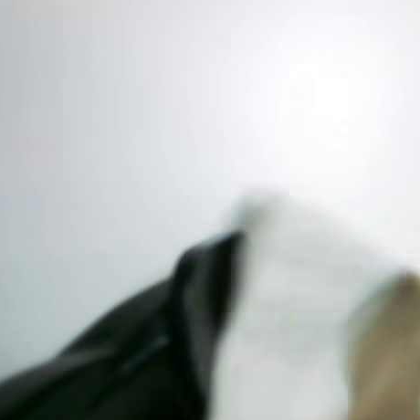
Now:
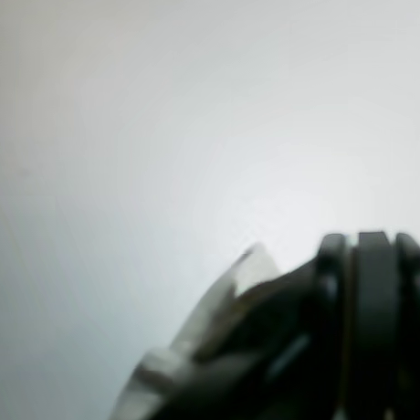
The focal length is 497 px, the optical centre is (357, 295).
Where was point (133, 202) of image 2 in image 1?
[127, 46]
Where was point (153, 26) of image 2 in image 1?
out of view
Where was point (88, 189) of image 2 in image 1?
[37, 7]
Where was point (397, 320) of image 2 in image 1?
on the gripper
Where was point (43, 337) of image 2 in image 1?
out of view
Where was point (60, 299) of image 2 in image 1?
out of view
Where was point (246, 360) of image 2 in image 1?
on the gripper
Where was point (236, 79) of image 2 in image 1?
out of view
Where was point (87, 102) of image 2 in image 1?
out of view
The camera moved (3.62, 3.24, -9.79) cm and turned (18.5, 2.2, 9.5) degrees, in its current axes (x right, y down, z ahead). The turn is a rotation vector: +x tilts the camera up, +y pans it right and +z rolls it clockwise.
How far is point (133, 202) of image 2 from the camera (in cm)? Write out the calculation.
Match in image 1: (127, 46)
Lens distortion: small
Without the rotation = (127, 46) rotated by (-18.5, -2.2, -9.5) degrees = (102, 259)
Shift in y = 259 - 202 = 57 px
Pixels from centre = 259 - 295 = -36 px
Depth = (focal length * move down - pixels from centre * move ahead) / shift = (497 * 3.24 - (-36) * (-9.79)) / 57 = (1610.28 - 352.44) / 57 = 1257.84 / 57 = 22.1 cm
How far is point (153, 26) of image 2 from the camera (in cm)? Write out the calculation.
Match in image 1: out of view, so can't triangulate
Estimated depth ≈ 24.8 cm
